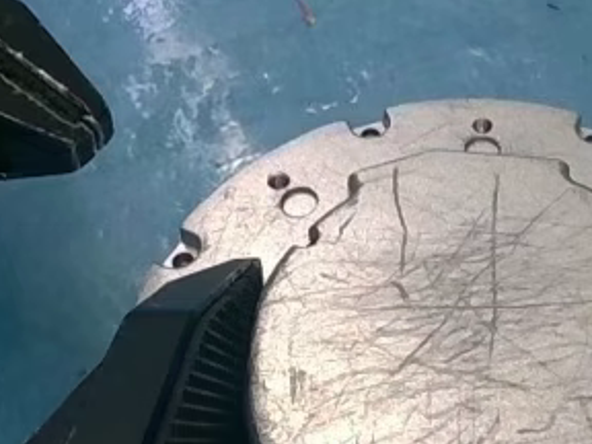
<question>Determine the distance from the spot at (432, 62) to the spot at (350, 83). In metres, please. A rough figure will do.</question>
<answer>0.02 metres</answer>
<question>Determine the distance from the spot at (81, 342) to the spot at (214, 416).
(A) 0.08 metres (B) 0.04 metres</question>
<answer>(A) 0.08 metres</answer>
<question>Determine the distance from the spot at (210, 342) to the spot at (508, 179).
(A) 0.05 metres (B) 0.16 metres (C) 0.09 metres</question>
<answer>(A) 0.05 metres</answer>
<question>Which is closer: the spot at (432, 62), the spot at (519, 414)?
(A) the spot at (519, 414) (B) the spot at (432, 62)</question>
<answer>(A) the spot at (519, 414)</answer>
